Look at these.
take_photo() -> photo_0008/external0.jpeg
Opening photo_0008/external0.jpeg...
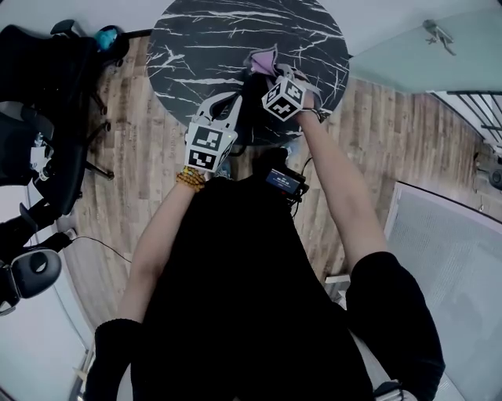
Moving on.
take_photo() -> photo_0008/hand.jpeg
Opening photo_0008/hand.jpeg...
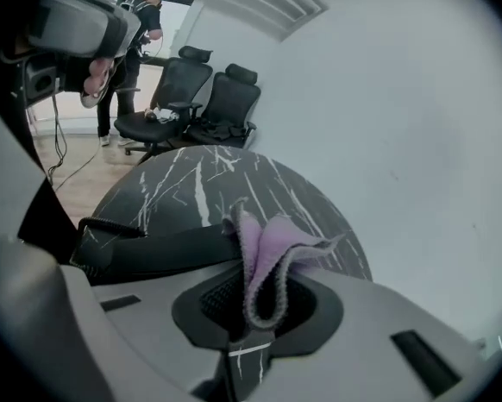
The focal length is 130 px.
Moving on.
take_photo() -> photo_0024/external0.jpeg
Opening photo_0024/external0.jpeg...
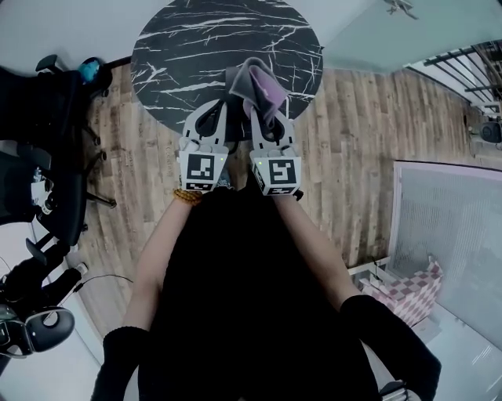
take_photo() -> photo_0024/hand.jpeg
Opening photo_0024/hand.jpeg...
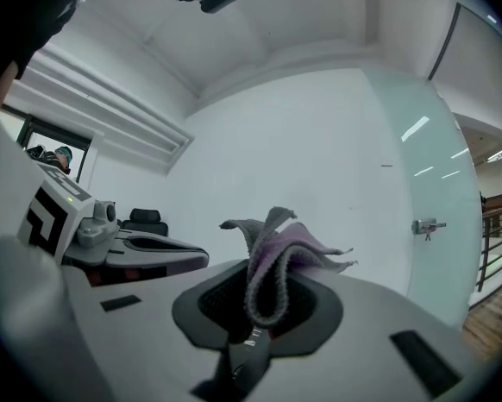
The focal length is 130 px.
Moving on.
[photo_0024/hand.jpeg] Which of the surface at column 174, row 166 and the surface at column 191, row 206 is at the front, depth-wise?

The surface at column 191, row 206

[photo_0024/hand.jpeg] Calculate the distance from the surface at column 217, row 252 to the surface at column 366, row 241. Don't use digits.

One hundred ten centimetres

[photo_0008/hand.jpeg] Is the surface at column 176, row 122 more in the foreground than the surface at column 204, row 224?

No

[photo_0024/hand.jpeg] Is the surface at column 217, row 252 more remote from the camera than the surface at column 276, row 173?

Yes

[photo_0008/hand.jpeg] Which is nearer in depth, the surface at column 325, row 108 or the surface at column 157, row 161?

The surface at column 157, row 161

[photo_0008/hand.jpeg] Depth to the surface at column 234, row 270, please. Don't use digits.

Eight centimetres

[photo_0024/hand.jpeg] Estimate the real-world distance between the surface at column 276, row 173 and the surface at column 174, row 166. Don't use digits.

One hundred forty-three centimetres

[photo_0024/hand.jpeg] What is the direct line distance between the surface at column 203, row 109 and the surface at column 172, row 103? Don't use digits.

Fifty-six centimetres

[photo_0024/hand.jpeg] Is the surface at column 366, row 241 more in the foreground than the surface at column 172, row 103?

Yes

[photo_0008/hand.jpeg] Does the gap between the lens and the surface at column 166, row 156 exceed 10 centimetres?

Yes

